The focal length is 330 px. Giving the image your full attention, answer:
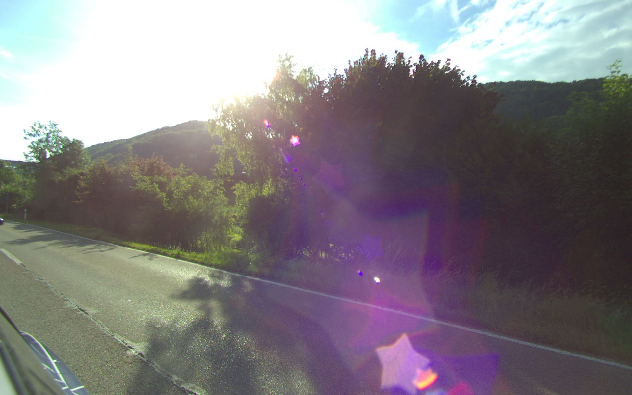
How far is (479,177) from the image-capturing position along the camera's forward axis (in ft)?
26.9

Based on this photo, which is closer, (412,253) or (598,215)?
(598,215)

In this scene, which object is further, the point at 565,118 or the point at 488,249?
the point at 488,249

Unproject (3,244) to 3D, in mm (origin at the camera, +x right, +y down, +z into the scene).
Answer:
(-11573, 1744, 12372)

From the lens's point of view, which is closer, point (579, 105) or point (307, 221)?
point (579, 105)

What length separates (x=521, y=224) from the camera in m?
7.77

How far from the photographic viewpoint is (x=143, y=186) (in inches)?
673

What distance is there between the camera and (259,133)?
14468 millimetres

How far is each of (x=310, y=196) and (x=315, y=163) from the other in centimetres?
158

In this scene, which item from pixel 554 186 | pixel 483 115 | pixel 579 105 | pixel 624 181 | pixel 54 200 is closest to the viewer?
pixel 624 181

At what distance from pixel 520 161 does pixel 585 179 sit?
160 centimetres

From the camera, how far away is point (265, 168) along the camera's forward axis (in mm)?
16245

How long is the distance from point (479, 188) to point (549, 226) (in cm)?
163

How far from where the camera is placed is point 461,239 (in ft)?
28.3

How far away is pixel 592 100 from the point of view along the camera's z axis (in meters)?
7.12

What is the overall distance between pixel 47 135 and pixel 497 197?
56836 mm

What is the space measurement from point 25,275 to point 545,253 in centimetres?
1132

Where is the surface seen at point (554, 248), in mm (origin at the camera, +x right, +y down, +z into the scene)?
(5574, 1151, 7508)

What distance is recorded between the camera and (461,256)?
8.60 metres

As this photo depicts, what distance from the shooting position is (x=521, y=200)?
7.50 metres

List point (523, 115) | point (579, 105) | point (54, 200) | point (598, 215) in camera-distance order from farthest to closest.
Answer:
point (54, 200) > point (523, 115) > point (579, 105) > point (598, 215)

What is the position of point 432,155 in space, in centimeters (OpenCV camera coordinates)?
(344, -113, 935)

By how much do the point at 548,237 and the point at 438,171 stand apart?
2.84 meters
